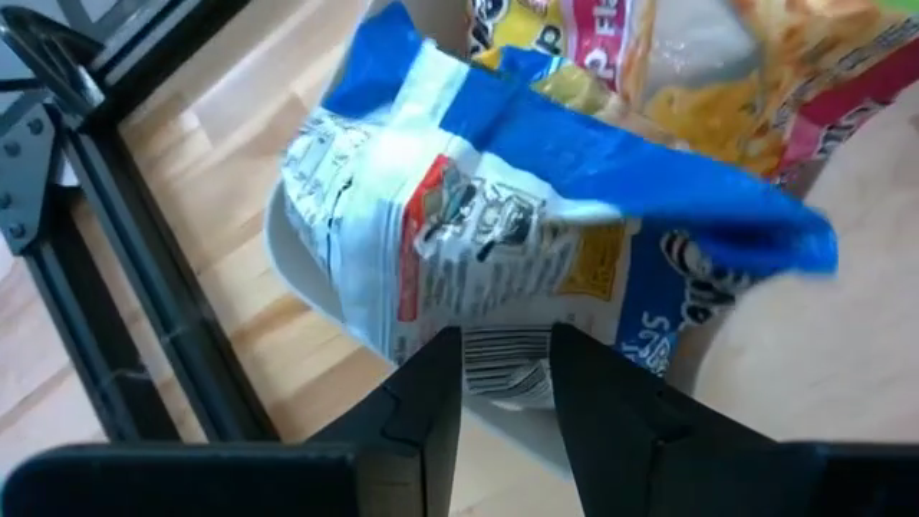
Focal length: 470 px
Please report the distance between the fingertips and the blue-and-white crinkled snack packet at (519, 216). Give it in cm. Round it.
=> roughly 4 cm
